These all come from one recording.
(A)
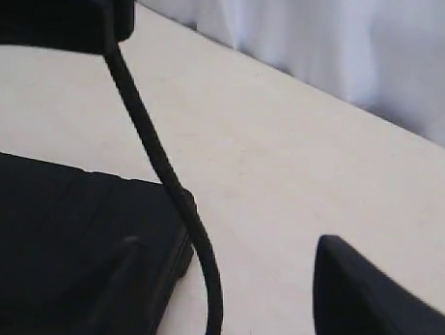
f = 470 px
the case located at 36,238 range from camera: 38.8 centimetres
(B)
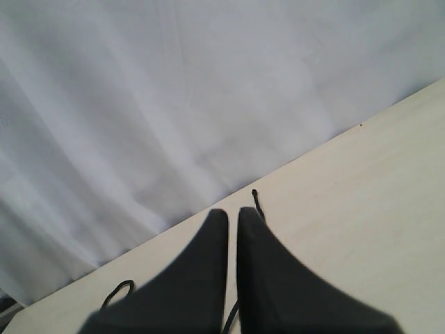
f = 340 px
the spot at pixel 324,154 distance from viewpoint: 67.3 centimetres
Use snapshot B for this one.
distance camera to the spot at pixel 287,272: 7.5 centimetres
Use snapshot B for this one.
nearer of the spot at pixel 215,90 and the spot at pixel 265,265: The spot at pixel 265,265
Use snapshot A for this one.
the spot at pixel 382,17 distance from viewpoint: 50.8 centimetres
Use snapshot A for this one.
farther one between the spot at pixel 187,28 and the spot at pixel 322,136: The spot at pixel 187,28
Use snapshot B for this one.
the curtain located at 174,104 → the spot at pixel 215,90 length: 8.9 centimetres
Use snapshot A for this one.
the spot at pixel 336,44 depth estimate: 56.0 centimetres
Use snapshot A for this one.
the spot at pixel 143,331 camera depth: 11.4 centimetres
